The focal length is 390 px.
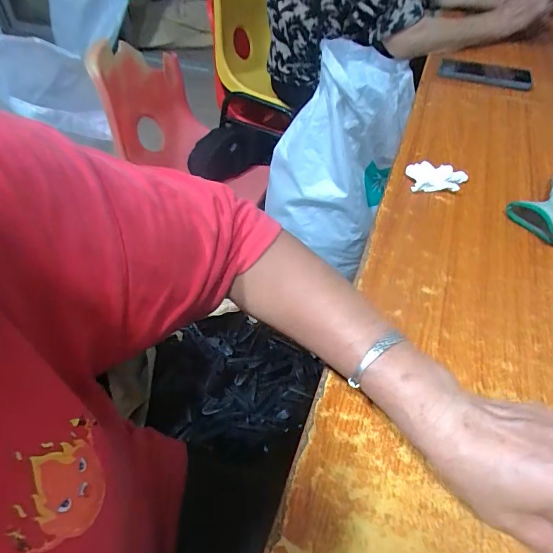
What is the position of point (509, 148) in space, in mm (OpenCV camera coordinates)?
(352, -193, 594)

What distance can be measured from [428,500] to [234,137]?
93.0 centimetres

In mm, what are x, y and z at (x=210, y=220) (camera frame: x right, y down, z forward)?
(-48, -41, 286)

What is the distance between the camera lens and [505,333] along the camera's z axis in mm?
371

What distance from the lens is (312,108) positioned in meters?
0.788

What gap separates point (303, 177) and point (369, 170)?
0.430ft

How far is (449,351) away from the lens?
353 mm

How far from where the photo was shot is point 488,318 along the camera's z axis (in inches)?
15.04

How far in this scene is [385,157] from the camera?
0.739 metres

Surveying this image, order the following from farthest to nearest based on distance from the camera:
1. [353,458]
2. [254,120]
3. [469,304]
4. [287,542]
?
1. [254,120]
2. [469,304]
3. [353,458]
4. [287,542]

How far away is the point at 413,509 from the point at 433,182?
38.4 cm

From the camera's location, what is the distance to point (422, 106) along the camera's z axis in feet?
2.168

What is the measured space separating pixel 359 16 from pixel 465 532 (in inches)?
39.77

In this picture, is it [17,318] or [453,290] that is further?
[453,290]

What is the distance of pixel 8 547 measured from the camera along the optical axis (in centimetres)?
18.4

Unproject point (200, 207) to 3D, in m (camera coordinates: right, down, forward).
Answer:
(-0.055, -0.049, 0.280)

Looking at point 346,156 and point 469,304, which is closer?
point 469,304

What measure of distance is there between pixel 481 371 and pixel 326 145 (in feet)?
1.767

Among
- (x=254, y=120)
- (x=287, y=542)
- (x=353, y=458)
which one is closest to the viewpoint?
(x=287, y=542)

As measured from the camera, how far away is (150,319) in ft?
0.908

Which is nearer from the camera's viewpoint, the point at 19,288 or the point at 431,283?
the point at 19,288

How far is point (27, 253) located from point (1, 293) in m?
0.021

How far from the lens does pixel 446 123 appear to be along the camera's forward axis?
2.046ft
